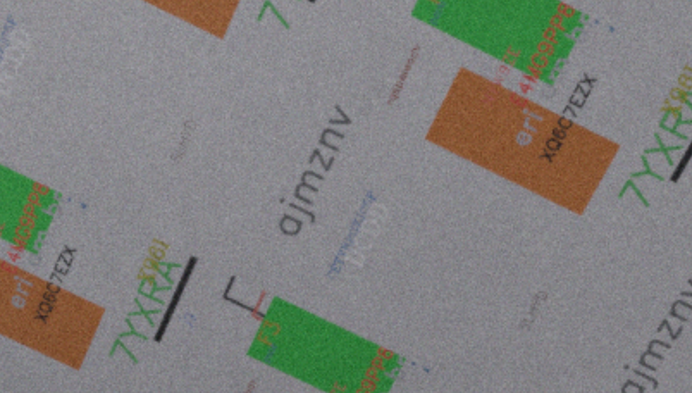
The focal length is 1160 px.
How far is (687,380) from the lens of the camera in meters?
0.151

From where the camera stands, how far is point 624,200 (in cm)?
14.6

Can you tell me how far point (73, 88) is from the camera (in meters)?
0.150

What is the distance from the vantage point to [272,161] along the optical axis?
0.149 m

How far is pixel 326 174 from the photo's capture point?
149mm

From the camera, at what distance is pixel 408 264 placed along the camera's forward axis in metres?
0.151

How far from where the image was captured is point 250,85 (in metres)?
0.147

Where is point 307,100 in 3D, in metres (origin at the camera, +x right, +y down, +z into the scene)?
(-0.005, -0.012, 0.147)

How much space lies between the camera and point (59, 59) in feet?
0.488

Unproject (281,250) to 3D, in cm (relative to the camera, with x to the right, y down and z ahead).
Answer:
(-0.8, 0.7, 15.2)

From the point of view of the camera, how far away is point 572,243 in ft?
0.486
